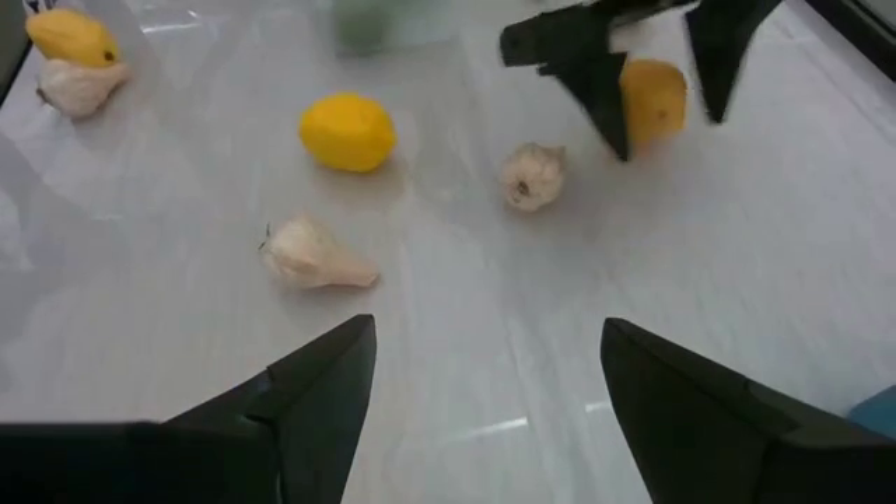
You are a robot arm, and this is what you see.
Suppose a light puff of air blows the garlic bulb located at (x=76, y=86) slightly toward the camera's right. Do the garlic bulb and the lemon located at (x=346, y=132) end up further apart or closer together? -> Closer together.
Should a rope on the garlic bulb be pulled rightwards to centre it in the frame? -> Yes.
